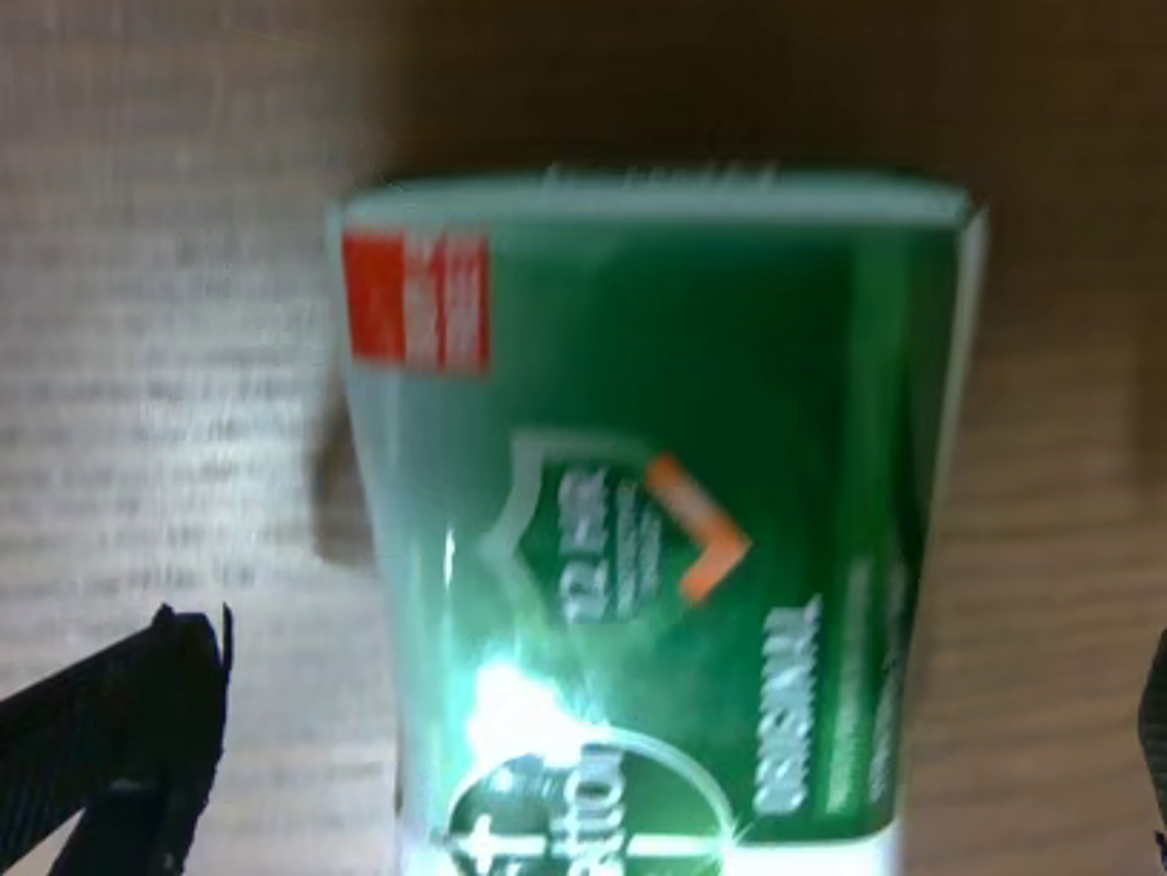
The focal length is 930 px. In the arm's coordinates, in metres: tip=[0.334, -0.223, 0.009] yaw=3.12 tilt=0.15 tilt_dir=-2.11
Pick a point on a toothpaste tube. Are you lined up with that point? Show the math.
Toothpaste tube: pixel (653, 347)
Spot straight below the gripper: (679, 697)
Error right in the image: about -0.002 m
Error up in the image: about 0.040 m
Image right, in the arm's axes = (cos(yaw), sin(yaw)) = (cos(3.12), sin(3.12)) = (-1.000, 0.022)
Image up, in the arm's axes = (-sin(yaw), cos(yaw)) = (-0.022, -1.000)
Move = error right * image right + error up * image up = -0.002 * (-1.000, 0.022) + 0.040 * (-0.022, -1.000) = (0.001, -0.040) m
Goal = tip + move = (0.334, -0.223) + (0.001, -0.040) = (0.335, -0.263) m
Distance to move = sqrt(0.001^2 + (-0.040)^2) = 0.040 m
Lined up (within 0.02 m)? 0.040 >= 0.02, so no
